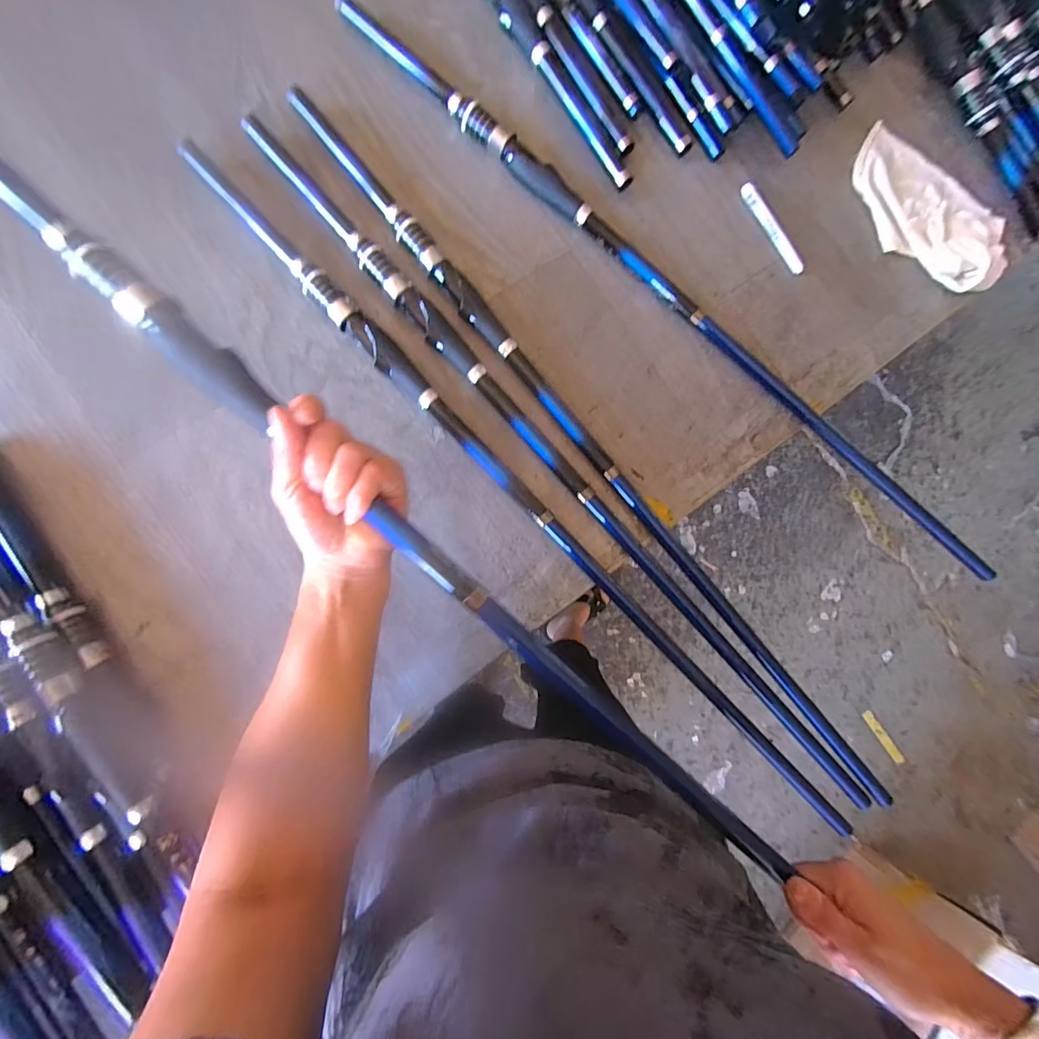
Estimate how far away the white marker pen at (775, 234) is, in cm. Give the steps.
Edges: (742, 184), (802, 273)
Physical span across the view: about 12.8 cm
Span in pixels = sqrt((802 - 742)^2 + (273 - 184)^2) = 107 px
Focal length: about 460 px
Depth = focal length * physical span / span in pixels = 460 * 12.8 / 107 = 55.0 cm
